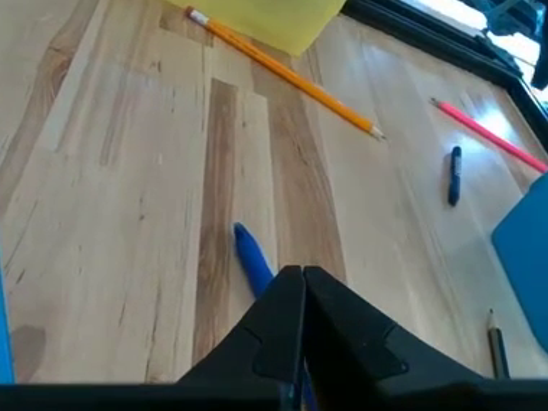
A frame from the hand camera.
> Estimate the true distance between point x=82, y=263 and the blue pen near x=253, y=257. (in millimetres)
Roughly 80 mm.
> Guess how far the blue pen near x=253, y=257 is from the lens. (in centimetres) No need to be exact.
Roughly 23 cm.
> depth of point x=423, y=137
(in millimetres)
Roughly 420 mm.
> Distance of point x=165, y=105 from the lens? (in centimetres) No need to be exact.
Roughly 29 cm.
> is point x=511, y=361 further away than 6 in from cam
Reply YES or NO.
YES.
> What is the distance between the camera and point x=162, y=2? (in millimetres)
Roughly 365 mm.
